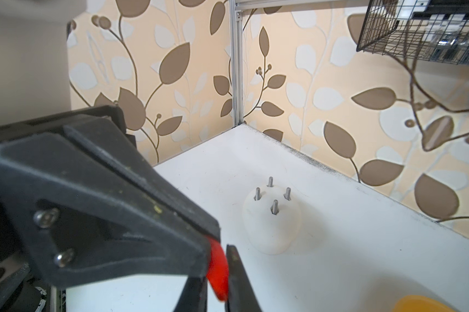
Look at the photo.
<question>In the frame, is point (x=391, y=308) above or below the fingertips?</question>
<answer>Below.</answer>
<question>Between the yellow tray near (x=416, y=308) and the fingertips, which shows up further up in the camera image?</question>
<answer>The fingertips.</answer>
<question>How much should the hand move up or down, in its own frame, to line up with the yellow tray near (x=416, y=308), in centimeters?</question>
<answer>Down 22.5 centimeters.</answer>
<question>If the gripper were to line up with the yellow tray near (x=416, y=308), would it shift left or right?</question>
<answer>Right.</answer>
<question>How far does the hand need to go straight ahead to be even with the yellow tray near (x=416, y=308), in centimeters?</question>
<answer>8.7 centimeters.</answer>
